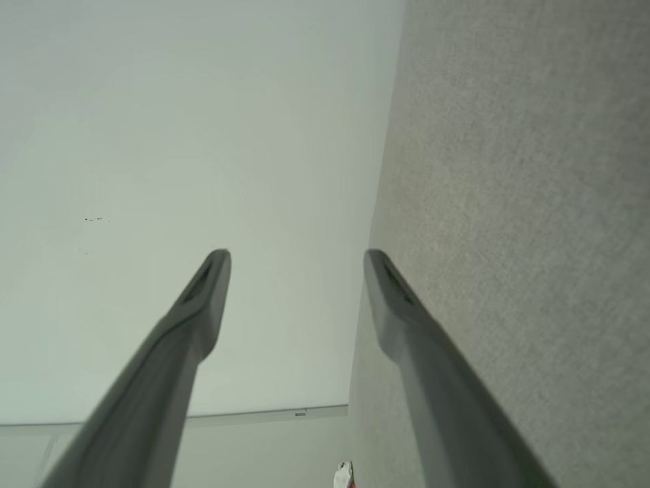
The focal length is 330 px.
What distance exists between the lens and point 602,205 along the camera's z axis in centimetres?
13.6

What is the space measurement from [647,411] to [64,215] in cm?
79.2

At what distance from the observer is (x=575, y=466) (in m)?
0.15

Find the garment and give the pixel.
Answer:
(344,475)

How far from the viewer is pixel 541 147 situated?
0.529 ft

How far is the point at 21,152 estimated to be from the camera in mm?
514

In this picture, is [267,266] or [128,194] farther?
[267,266]

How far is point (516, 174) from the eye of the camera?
177mm

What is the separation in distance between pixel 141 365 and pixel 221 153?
0.56 meters

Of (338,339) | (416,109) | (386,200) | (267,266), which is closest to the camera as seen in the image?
(416,109)

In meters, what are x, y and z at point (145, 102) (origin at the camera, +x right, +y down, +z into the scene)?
(-0.293, -0.233, 0.507)

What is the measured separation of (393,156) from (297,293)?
0.51m

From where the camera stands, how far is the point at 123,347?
83.2 centimetres

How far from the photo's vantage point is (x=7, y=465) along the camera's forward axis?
2.568ft

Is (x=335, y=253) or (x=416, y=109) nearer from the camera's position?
(x=416, y=109)

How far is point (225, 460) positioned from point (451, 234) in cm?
107.7

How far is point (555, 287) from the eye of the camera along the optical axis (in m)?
0.16

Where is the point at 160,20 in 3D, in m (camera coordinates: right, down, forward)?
(-0.238, -0.326, 0.449)
